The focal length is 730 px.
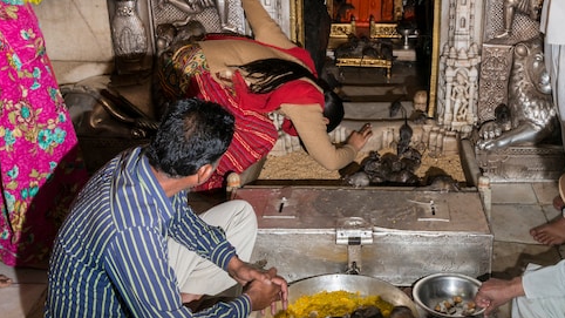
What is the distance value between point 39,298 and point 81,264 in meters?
1.24

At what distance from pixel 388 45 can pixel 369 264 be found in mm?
2675

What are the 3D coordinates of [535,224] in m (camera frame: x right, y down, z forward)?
(1.47, 0.38, 4.14)

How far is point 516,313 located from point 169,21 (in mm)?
3219

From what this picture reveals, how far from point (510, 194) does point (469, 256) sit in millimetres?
1188

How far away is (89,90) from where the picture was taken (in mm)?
4999

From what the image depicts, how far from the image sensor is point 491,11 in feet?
15.4

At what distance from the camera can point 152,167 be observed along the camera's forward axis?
2492 mm

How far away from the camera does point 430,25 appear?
5526mm

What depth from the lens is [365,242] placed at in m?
3.54

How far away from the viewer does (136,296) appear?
99.5 inches

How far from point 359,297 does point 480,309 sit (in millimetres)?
551

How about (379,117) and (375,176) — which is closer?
(375,176)

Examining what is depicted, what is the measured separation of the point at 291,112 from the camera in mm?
3935

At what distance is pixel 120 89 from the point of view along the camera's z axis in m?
5.13

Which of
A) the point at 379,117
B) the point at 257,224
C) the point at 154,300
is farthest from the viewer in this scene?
the point at 379,117

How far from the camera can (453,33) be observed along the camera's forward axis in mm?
4752

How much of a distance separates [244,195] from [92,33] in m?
2.17

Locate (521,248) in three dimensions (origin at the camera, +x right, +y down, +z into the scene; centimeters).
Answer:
(131, 49, 393)

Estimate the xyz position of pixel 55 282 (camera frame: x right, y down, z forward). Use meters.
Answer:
(-0.81, 0.44, 2.77)

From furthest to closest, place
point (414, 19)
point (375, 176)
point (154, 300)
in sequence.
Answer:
1. point (414, 19)
2. point (375, 176)
3. point (154, 300)

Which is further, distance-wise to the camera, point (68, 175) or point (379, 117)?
point (379, 117)

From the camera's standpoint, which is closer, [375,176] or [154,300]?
[154,300]
